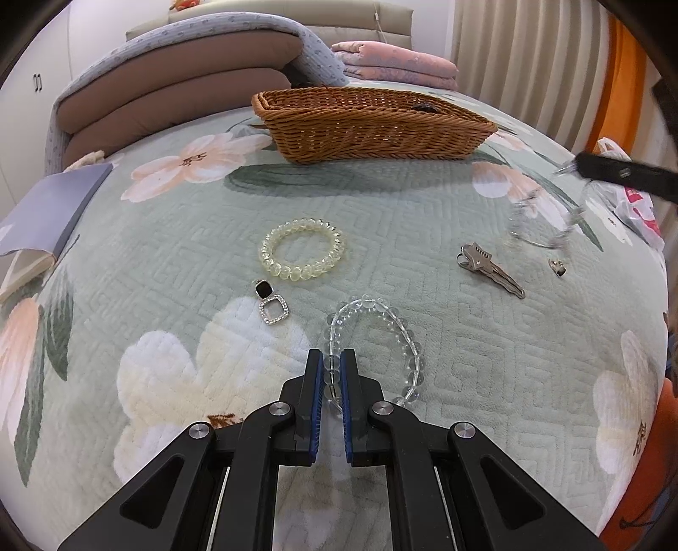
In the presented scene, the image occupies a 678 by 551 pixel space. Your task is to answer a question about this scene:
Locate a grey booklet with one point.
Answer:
(47, 212)

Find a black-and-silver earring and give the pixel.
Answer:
(271, 303)

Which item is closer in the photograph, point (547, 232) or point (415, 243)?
point (415, 243)

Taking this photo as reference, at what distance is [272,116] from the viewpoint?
18.0 cm

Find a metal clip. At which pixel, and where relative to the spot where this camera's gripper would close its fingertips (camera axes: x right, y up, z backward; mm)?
(487,269), offset (101, 48, -19)

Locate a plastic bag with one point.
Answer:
[636,208]

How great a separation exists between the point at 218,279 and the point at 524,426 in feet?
0.64

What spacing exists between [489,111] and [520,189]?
0.90m

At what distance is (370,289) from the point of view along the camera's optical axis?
0.15 m

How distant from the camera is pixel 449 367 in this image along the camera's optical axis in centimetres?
11.9

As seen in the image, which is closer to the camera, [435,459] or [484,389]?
[435,459]

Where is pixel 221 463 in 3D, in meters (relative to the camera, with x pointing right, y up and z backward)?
(-0.035, -0.054, -0.063)

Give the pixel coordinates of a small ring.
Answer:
[557, 267]

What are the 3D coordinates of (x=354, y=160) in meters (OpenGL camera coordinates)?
(0.022, 0.137, -0.254)

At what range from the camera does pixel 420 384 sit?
0.375 ft

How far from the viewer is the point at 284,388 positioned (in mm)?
97

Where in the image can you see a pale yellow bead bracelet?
[301, 250]

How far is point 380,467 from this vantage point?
90 mm

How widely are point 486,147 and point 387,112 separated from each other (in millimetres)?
274

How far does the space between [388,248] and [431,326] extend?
0.204ft

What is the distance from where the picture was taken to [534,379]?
110 mm

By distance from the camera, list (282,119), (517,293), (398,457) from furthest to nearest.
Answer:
(282,119), (517,293), (398,457)

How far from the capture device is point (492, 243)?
179mm
